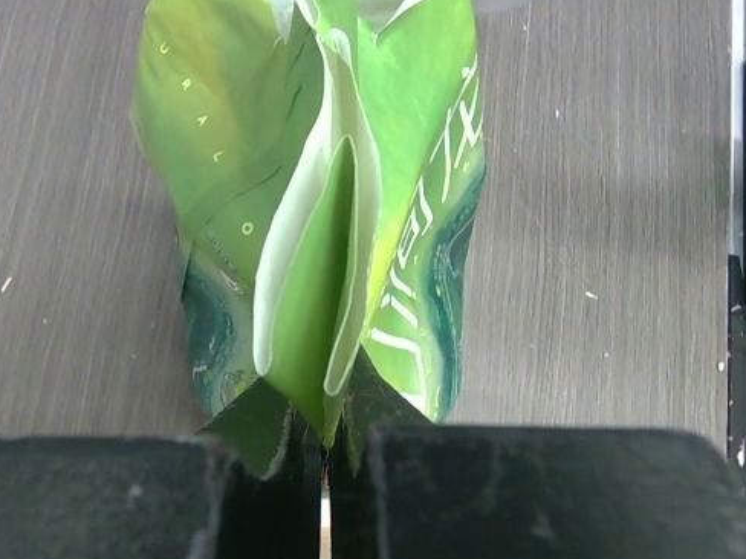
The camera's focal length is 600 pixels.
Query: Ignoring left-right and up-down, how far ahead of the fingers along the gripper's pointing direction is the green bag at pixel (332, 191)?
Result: About 0.007m, forward only.
